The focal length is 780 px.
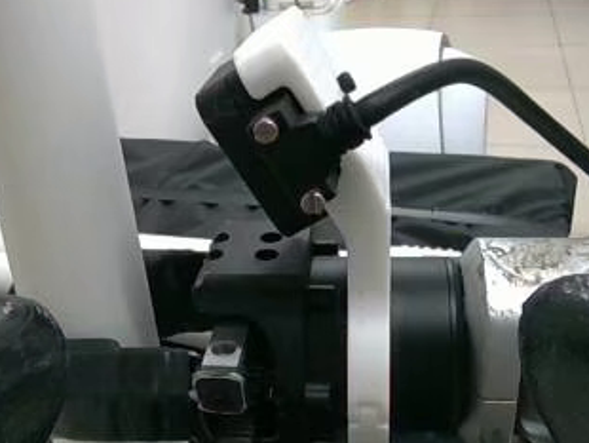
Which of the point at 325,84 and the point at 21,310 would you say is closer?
the point at 21,310

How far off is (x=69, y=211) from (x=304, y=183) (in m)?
0.066

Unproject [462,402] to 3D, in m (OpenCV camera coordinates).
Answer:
(0.045, 0.049, 0.210)

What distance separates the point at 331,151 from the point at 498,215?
314mm

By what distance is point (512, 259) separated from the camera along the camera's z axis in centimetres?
20.9

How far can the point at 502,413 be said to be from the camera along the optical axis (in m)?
0.204

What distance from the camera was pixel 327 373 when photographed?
0.209 meters

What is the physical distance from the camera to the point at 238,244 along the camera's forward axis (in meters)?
0.224

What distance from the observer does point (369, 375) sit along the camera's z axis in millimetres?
200

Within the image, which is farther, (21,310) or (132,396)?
(132,396)

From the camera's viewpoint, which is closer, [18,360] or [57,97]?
[18,360]

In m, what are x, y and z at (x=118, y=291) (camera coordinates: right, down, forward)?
(-0.050, 0.020, 0.216)

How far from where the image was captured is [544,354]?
0.099 meters

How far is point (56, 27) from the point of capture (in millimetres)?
199

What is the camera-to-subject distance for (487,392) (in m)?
0.203

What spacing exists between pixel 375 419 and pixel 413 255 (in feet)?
0.161

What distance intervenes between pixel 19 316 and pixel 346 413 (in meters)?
0.132

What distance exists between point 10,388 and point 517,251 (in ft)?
0.524

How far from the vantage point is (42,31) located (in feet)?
0.645

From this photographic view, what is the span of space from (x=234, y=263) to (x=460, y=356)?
65 millimetres

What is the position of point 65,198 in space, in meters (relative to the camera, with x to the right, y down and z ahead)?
(-0.063, -0.006, 0.208)
